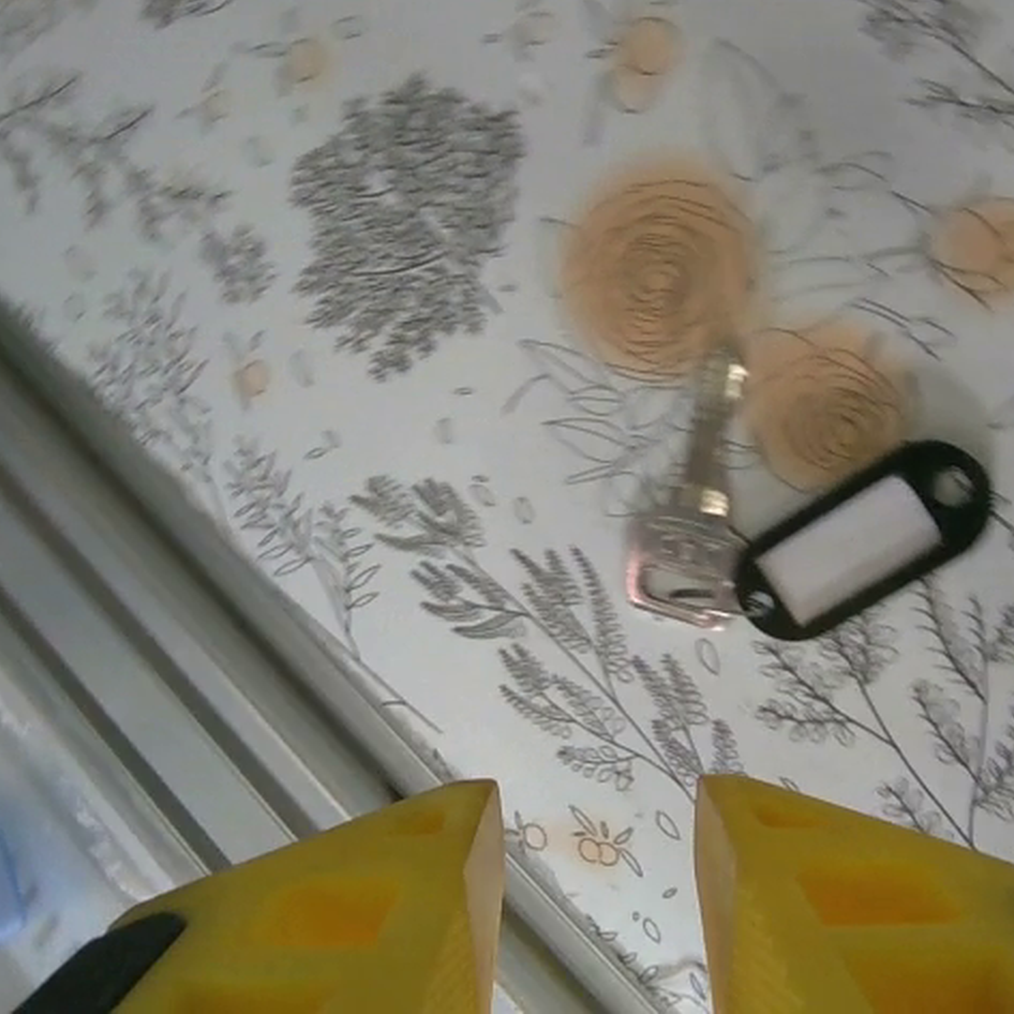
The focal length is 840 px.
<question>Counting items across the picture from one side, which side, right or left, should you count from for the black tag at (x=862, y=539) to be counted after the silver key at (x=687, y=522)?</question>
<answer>Left.</answer>
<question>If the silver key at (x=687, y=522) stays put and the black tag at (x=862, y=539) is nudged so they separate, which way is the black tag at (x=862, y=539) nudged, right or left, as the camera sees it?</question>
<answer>Right.</answer>
